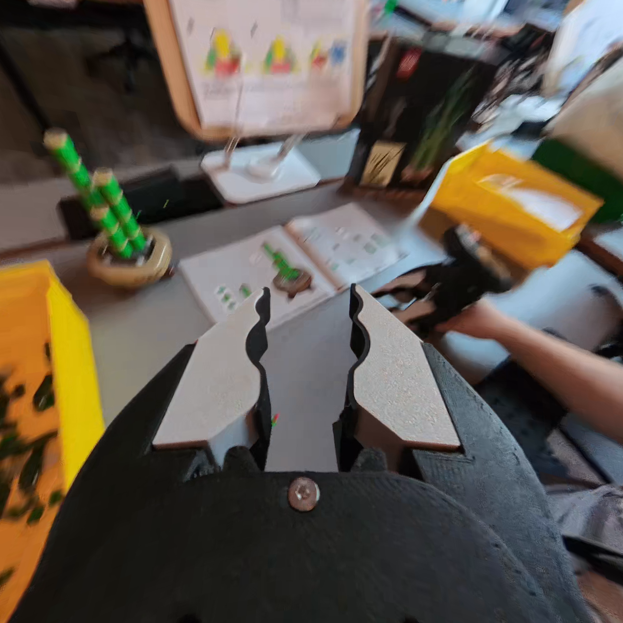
Tell me the distance from the camera to the round tan pot @ x=129, y=256. -> 346 mm
From the camera's point of view, is the point at x=306, y=116 or the point at x=155, y=366 farther away? -> the point at x=306, y=116
Is it the point at x=578, y=569 or the point at x=276, y=45 that's farther from the camera? -> the point at x=276, y=45
